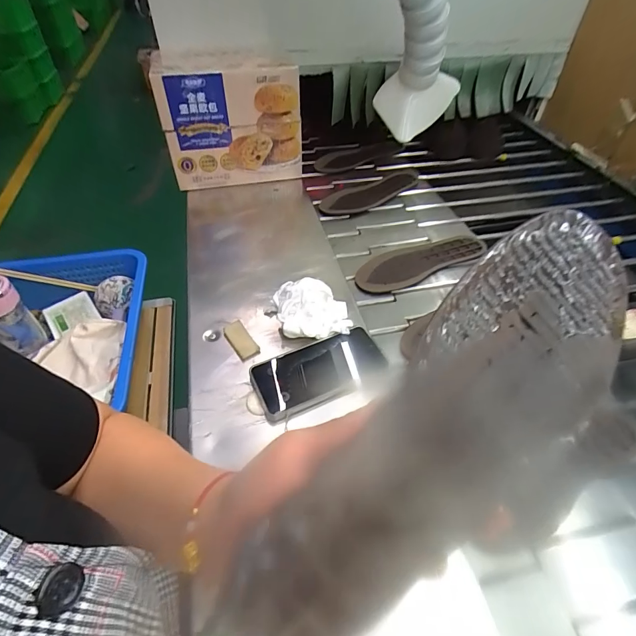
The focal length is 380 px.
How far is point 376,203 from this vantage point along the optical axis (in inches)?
33.05

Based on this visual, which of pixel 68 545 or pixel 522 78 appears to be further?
pixel 522 78

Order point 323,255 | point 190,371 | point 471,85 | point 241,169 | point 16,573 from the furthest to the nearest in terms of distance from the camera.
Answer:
point 471,85, point 241,169, point 323,255, point 190,371, point 16,573

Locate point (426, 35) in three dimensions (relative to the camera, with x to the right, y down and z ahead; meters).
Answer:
(0.189, -0.496, 0.661)

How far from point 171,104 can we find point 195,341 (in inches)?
17.66

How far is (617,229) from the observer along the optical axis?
821 millimetres

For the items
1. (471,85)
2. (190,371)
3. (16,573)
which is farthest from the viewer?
(471,85)

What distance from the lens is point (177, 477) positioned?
0.26 meters

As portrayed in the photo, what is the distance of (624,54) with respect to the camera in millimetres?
1007

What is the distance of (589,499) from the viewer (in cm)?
42.7

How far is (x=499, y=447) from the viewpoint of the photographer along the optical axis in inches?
6.70

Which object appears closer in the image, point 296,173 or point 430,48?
point 430,48

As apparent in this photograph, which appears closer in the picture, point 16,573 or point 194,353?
point 16,573

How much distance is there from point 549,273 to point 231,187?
29.06 inches

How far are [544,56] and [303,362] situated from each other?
108.8cm

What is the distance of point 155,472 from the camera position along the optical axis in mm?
263

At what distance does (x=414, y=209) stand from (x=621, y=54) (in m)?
0.76

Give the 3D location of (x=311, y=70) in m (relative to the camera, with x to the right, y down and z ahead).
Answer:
(-0.018, -0.584, 0.886)

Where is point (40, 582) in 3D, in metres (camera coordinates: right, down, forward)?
(-0.116, 0.110, 0.159)

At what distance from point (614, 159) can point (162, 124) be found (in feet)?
3.30

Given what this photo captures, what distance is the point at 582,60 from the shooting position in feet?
3.33

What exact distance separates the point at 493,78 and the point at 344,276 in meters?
0.76

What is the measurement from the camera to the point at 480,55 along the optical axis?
952 millimetres
